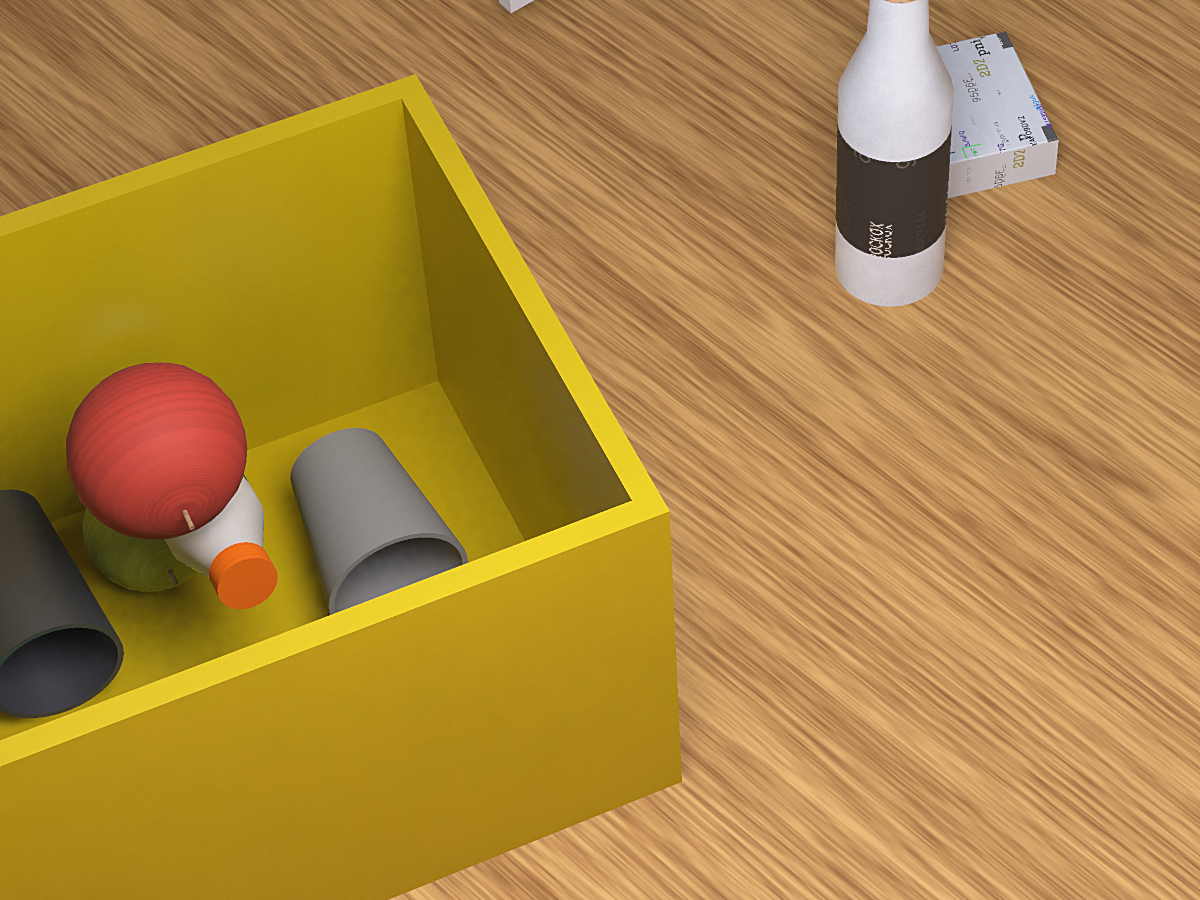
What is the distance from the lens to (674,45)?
1.933 m

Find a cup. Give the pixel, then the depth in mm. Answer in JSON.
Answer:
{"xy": [367, 520], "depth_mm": 1631}

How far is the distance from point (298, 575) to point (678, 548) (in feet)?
0.647

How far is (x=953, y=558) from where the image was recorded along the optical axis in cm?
169.3

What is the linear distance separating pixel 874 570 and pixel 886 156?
0.215 meters

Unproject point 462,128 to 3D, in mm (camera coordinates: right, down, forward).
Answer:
(-79, -186, 1899)

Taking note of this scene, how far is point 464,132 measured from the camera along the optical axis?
1897 mm

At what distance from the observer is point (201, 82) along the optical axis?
193.1 centimetres

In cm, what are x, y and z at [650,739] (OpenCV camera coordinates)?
(2.4, 13.9, 157.5)

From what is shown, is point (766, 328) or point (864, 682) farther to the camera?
point (766, 328)

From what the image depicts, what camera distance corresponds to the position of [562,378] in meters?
1.493

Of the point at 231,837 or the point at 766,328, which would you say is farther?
the point at 766,328

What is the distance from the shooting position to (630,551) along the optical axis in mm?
1454

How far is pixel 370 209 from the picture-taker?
1657 mm

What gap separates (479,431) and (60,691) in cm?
25.5

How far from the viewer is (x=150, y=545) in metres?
1.651

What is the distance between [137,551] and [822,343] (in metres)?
0.393

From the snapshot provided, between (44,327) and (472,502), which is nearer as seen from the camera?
(44,327)
